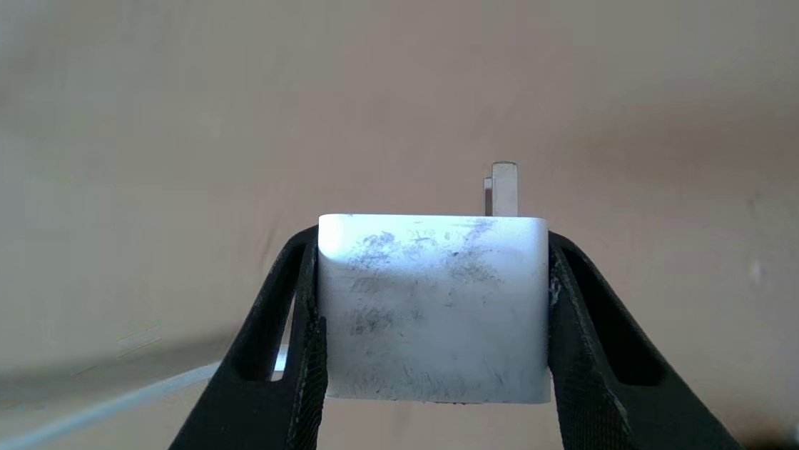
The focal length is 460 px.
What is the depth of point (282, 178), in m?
0.20
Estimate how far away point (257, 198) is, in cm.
20.4
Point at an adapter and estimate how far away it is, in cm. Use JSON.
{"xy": [433, 306], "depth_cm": 11.2}
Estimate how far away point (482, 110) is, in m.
0.23
